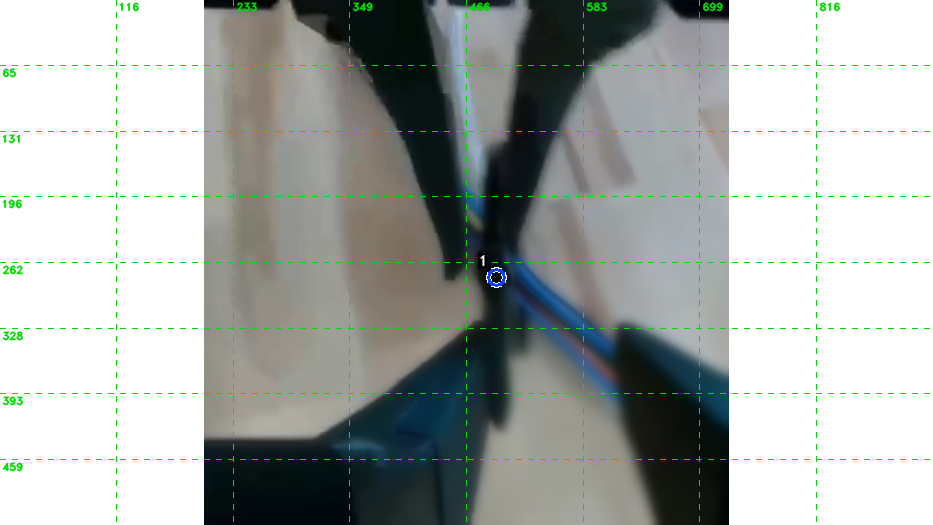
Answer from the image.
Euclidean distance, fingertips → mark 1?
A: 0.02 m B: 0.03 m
B
